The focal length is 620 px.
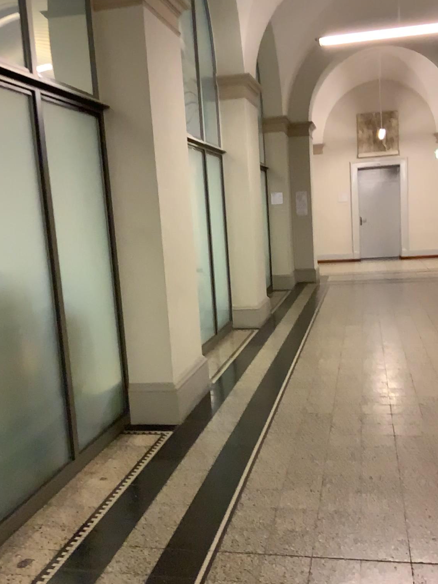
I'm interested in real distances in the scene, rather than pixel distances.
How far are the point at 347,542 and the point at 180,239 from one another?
2561mm

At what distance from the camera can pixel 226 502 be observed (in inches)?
119

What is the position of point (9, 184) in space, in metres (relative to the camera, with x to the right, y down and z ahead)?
(-1.03, -0.53, 3.07)

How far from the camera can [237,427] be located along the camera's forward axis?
13.4 ft

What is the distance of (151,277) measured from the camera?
13.8 ft

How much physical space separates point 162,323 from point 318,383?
4.70ft

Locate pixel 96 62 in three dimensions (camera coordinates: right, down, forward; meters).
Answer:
(-0.80, -1.49, 4.06)

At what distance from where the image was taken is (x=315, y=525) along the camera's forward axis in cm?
274

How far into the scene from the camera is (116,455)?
3.76m

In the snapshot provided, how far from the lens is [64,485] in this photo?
3.36 metres

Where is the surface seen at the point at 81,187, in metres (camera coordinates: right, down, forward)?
(-0.86, -0.66, 3.91)

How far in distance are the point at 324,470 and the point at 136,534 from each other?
1088mm

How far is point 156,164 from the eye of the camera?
420cm

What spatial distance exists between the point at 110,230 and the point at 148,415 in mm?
1301

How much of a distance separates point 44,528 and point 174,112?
9.64 ft

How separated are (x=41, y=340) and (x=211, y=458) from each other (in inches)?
46.8

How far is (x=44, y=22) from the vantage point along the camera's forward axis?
4.03m

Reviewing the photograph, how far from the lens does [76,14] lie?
416 cm
